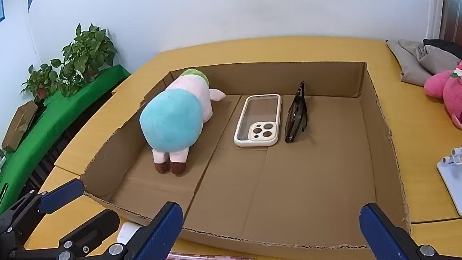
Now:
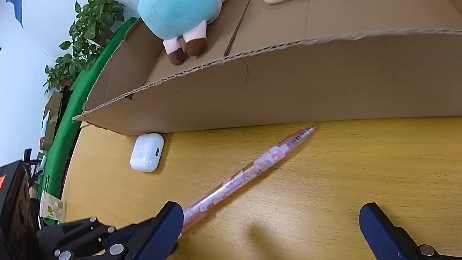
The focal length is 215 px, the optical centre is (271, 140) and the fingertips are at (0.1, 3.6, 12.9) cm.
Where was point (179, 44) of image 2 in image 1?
[165, 158]
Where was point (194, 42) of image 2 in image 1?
[177, 164]
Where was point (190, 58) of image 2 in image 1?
[170, 173]
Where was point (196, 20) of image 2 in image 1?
[182, 146]
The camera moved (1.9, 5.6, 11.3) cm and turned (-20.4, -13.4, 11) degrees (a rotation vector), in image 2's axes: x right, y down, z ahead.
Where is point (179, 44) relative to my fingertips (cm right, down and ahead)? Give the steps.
In image 1: (165, 158)
Lens distortion: too large to triangulate
Depth ≈ 23.6 cm
Right of the camera ≈ -11.6 cm
Down from the camera ≈ -12.2 cm
Offset = (right, down, depth) - fingertips = (-11.6, -12.2, 23.6) - (0.1, 3.6, 12.9) = (-11.7, -15.8, 10.7) cm
Would the fingertips close on that exact spot? no
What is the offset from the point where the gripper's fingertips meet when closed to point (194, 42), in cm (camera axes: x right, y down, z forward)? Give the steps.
In image 1: (177, 164)
Lens distortion: too large to triangulate
Depth ≈ 22.2 cm
Right of the camera ≈ -9.0 cm
Down from the camera ≈ -11.6 cm
Offset = (right, down, depth) - fingertips = (-9.0, -11.6, 22.2) - (0.1, 3.6, 12.9) = (-9.1, -15.2, 9.3) cm
Would the fingertips close on that exact spot? no
